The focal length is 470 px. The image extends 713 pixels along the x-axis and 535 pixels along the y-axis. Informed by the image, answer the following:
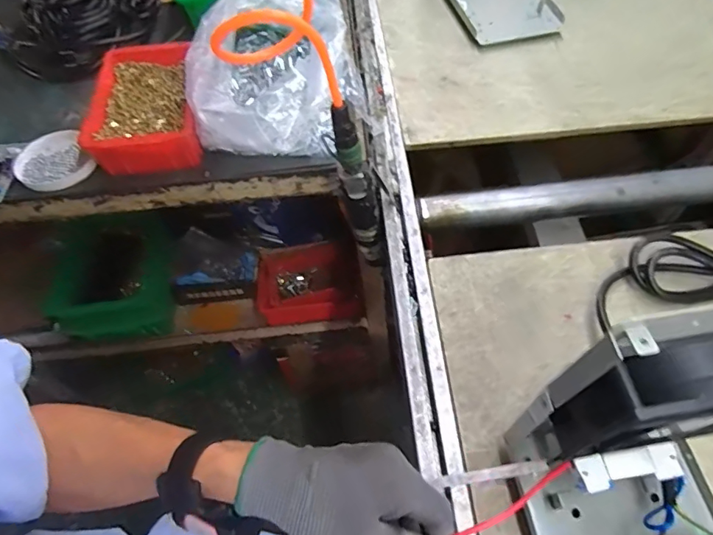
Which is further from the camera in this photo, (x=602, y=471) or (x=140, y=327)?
(x=140, y=327)

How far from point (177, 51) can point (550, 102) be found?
541 millimetres

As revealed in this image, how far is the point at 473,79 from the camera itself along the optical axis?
710 millimetres

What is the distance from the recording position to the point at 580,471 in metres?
0.34

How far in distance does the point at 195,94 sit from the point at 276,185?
0.14 m

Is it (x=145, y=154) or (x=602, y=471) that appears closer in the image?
(x=602, y=471)

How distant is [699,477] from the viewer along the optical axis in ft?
1.22

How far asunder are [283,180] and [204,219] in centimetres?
49.9

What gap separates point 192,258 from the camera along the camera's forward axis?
0.97m

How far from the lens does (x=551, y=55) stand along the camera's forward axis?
28.48 inches

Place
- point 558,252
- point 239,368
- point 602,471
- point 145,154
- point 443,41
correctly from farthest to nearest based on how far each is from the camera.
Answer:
point 239,368
point 443,41
point 145,154
point 558,252
point 602,471

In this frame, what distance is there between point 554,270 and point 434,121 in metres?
0.28

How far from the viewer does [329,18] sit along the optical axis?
0.64m

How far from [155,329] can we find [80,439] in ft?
2.08

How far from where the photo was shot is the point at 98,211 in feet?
2.07

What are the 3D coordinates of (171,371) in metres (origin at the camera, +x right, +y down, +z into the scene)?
(-0.501, 0.281, 1.296)

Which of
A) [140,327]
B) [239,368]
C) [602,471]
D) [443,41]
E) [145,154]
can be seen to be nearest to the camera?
[602,471]

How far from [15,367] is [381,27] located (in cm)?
72.2

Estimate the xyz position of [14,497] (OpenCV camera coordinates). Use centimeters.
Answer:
(-21.7, 14.6, 30.8)

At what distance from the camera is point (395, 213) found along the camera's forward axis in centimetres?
58.1

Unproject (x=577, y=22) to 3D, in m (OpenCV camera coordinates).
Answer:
(0.373, -0.413, 0.771)

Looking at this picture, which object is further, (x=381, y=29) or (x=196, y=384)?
(x=196, y=384)

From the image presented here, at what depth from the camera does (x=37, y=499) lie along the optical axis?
1.111 feet
